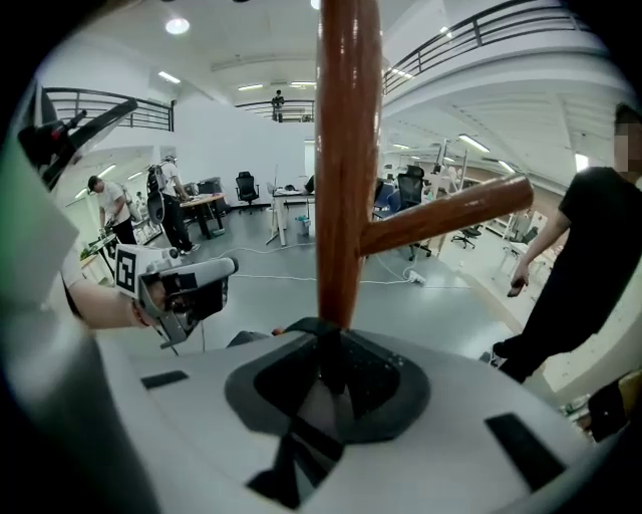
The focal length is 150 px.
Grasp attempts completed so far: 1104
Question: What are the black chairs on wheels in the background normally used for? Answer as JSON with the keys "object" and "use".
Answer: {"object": "office chair", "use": "sitting at a desk"}

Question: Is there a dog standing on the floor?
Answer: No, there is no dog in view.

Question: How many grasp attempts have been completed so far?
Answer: So far, 1104 grasp attempts have been completed.

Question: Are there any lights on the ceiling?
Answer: Yes, there are lights on the ceiling.

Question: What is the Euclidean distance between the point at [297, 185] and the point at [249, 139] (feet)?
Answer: Approximately 9.5 feet

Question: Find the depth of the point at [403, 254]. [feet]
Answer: Approximately 7.1 feet

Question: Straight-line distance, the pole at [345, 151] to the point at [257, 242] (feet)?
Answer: Approximately 8.7 feet

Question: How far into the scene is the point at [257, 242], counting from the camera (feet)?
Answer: Approximately 8.0 feet

